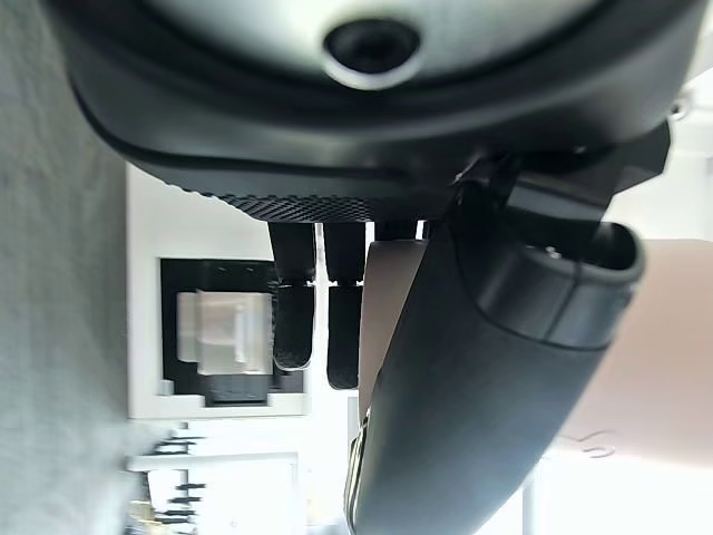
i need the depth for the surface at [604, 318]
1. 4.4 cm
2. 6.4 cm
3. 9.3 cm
2.
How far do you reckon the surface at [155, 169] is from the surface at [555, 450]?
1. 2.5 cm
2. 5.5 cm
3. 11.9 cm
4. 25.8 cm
3.
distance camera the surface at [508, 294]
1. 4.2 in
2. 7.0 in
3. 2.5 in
3.
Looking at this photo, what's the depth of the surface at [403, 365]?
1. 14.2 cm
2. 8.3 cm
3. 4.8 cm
2.
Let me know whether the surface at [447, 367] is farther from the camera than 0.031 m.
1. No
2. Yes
2.
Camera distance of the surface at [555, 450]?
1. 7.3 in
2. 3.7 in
2.
